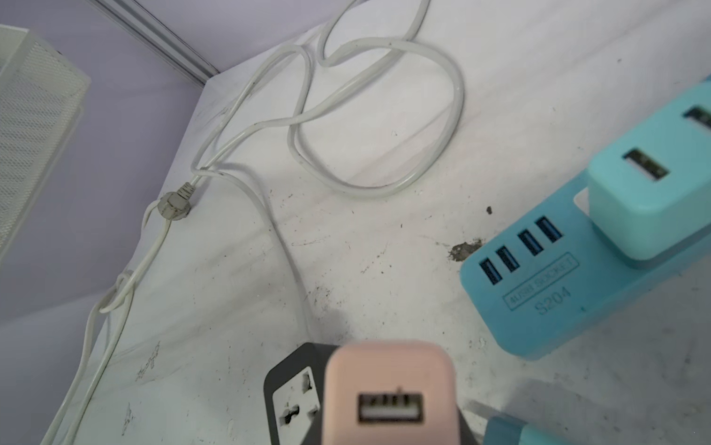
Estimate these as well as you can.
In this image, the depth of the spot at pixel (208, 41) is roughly 57.2 cm.
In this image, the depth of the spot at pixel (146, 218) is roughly 54.2 cm.
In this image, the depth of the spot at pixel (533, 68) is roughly 20.5 cm.
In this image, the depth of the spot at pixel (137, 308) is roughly 43.9 cm.
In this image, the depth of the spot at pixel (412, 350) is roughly 6.0 cm.
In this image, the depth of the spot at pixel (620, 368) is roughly 12.6 cm.
